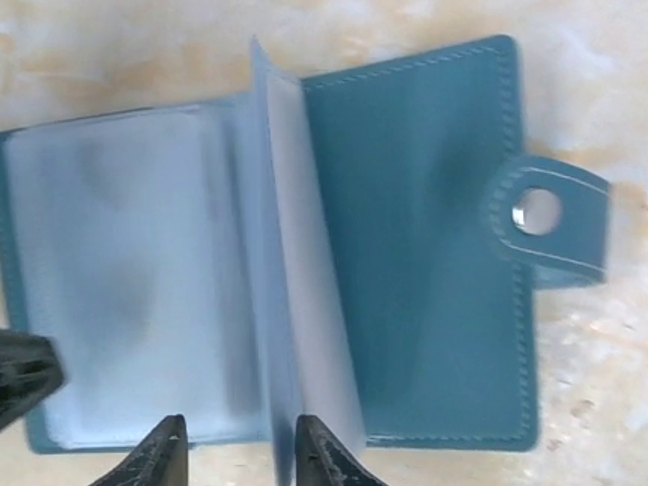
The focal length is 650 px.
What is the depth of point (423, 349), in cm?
17.2
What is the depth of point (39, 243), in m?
0.19
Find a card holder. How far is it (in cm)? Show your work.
Location: (283, 244)
Endpoints: (1, 270), (603, 235)
Size in the image = √((603 - 1)² + (270 - 235)²) = 603 px
Real size ≈ 16.8 cm
Distance from the camera = focal length · real size / size in the image = 650 · 16.8 / 603 = 18.1 cm
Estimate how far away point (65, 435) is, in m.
0.20
